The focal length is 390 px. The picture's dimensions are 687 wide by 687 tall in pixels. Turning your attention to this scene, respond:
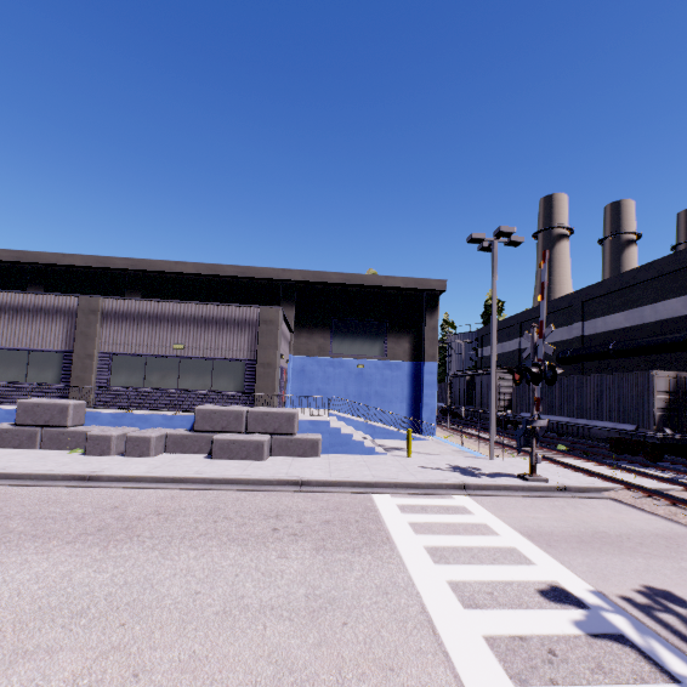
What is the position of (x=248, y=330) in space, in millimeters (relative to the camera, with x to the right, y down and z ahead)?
(-4443, -548, 18401)

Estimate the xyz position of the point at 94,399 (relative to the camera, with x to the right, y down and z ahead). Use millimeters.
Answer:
(-11125, 2572, 17628)

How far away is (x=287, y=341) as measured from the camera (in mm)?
24530

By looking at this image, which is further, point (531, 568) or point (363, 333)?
point (363, 333)

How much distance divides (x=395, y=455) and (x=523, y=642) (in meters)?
12.0

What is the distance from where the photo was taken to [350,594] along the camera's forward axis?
551 cm

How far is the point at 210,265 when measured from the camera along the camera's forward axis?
85.5 feet

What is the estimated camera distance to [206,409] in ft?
50.0

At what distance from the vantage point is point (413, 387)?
26848 mm

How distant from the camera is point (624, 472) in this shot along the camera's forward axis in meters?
14.4

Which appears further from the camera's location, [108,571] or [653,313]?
[653,313]

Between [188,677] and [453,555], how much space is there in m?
4.82

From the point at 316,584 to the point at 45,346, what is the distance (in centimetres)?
1797

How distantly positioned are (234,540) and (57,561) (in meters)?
2.77

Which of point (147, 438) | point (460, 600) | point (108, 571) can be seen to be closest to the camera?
point (460, 600)

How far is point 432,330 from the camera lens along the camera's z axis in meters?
26.9

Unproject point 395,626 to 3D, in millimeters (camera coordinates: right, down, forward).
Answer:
(657, 3602, 4746)

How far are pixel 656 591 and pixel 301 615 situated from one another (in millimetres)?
5579

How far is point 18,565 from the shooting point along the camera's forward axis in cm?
613

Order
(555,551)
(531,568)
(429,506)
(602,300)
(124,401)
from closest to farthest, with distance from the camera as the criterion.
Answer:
(531,568) < (555,551) < (429,506) < (124,401) < (602,300)

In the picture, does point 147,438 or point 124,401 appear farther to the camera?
point 124,401

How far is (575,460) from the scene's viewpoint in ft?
55.8

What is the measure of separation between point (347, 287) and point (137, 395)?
50.5 ft
